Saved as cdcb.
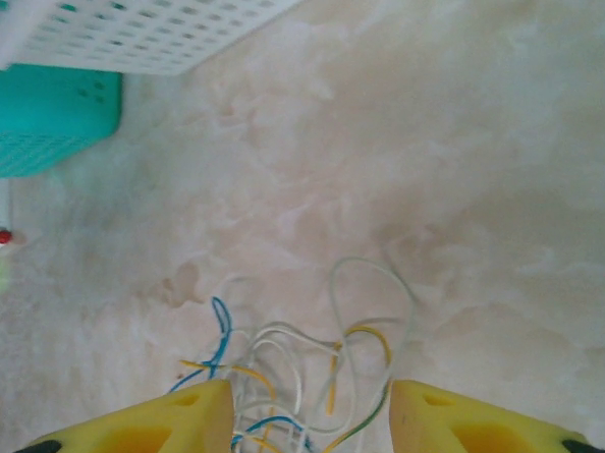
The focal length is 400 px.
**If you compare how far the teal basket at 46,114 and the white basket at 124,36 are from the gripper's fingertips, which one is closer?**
the white basket

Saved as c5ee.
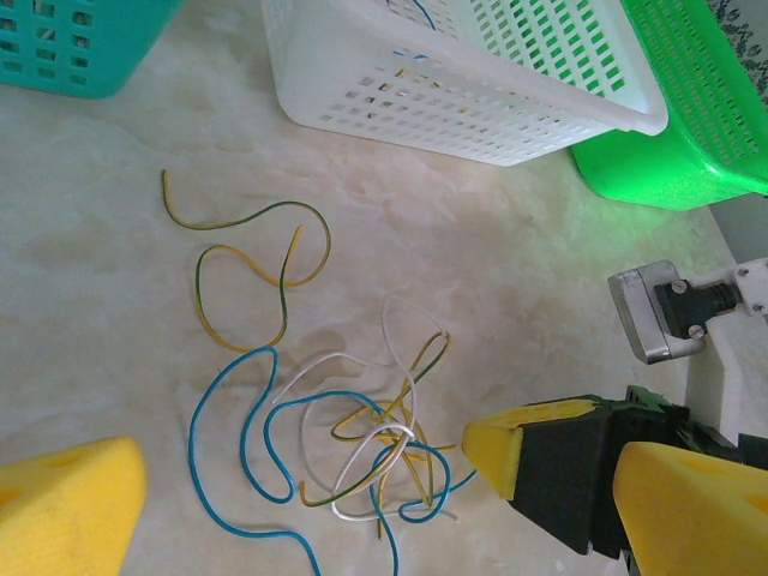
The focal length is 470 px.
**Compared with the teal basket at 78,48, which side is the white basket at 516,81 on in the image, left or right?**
right

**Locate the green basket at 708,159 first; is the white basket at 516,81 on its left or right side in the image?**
left

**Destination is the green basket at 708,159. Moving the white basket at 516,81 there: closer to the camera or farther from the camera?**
farther

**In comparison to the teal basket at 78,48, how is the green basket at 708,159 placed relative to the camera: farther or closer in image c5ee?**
farther

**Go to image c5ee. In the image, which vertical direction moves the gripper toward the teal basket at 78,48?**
up

